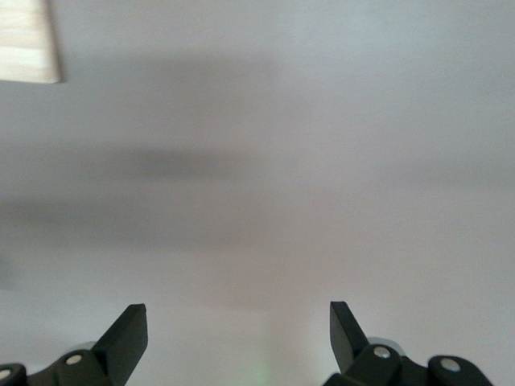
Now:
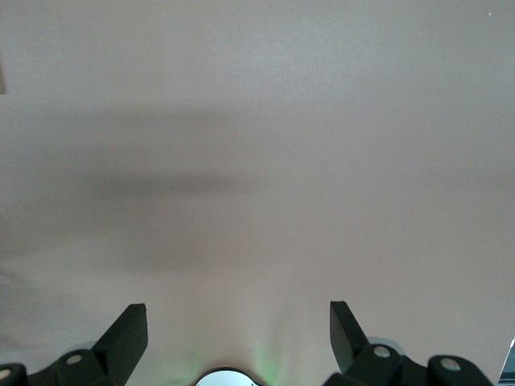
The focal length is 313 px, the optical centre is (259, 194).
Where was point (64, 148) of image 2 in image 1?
[135, 156]
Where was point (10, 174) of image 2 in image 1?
[67, 184]
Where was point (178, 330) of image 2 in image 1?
[252, 365]
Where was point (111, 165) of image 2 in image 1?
[193, 179]
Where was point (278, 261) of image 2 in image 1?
[385, 301]
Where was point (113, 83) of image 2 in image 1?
[206, 72]
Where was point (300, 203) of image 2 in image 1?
[429, 236]
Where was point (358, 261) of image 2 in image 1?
[487, 307]
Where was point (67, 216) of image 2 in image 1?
[134, 237]
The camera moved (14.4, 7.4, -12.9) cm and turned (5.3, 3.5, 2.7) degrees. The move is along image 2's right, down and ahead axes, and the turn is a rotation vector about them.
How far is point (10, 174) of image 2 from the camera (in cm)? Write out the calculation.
Match in image 1: (67, 184)
Lens distortion: small
Corrected for the turn = (67, 184) rotated by (-5.3, -3.5, -2.7) degrees = (39, 223)
Disparity in y = 223 - 174 = 49 px
Pixels from centre = 223 - 194 = 29 px
Depth = (focal length × move down - pixels from centre × move ahead) / disparity = (313 × 7.4 - 29 × (-12.9)) / 49 = (2316.2 - (-374.1)) / 49 = 2690.3 / 49 = 54.9 cm
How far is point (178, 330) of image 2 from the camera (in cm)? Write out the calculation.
Match in image 1: (252, 365)
Lens distortion: small
Corrected for the turn = (252, 365) rotated by (-5.3, -3.5, -2.7) degrees = (241, 406)
Disparity in y = 406 - 330 = 76 px
Pixels from centre = 406 - 194 = 212 px
Depth = (focal length × move down - pixels from centre × move ahead) / disparity = (313 × 7.4 - 212 × (-12.9)) / 76 = (2316.2 - (-2734.8)) / 76 = 5051 / 76 = 66.5 cm
